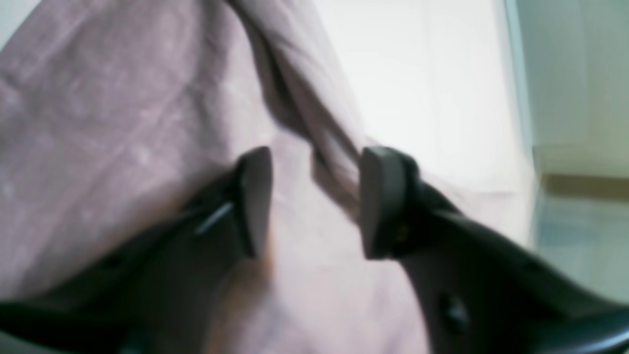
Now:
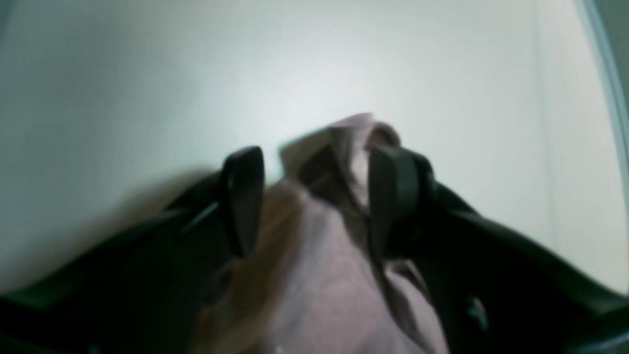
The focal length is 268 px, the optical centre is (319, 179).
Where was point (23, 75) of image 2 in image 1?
out of view
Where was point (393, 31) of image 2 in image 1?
out of view
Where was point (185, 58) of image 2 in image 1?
out of view
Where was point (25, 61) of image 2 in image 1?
out of view
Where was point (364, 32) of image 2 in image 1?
out of view
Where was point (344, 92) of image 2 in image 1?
out of view
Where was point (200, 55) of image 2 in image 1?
out of view
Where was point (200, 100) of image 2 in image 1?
out of view
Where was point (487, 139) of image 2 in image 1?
[384, 27]
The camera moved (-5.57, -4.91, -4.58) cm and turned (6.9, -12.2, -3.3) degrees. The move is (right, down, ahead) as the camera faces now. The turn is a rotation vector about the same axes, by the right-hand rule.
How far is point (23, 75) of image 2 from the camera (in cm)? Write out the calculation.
Same point in image 1: out of view, so can't triangulate
Depth by eye ≈ 10.0 cm
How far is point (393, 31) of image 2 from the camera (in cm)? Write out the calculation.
Same point in image 1: out of view, so can't triangulate
Depth by eye ≈ 18.9 cm
